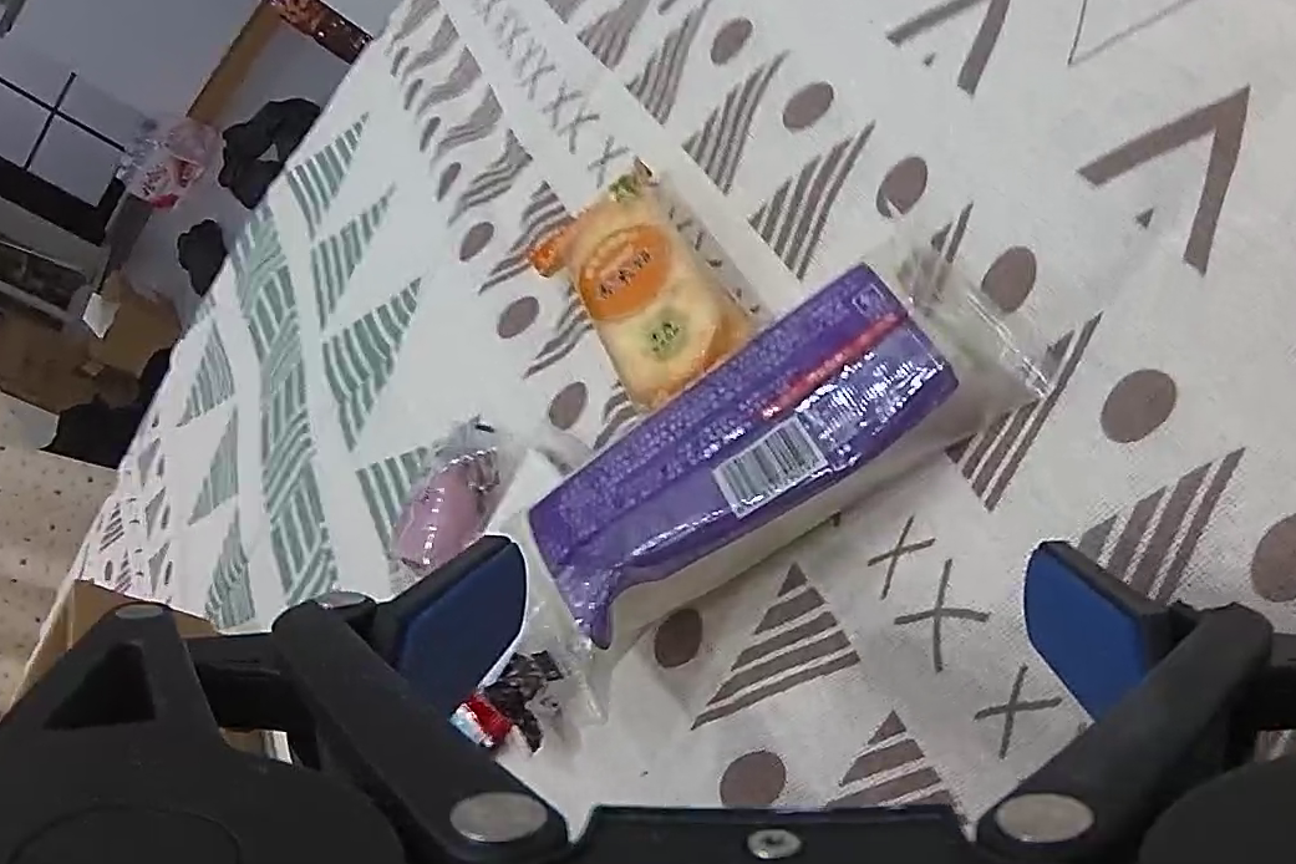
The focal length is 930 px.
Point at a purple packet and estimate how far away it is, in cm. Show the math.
Pixel: (827, 391)
Edge pixels: (561, 594), (924, 332)
Size in the image = sqrt((924 - 561)^2 + (594 - 332)^2) = 448 px
Real size: about 9.8 cm
Distance = focal length * real size / size in the image = 930 * 9.8 / 448 = 20.3 cm
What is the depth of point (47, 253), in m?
2.568
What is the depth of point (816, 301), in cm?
21.4
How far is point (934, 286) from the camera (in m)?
0.221
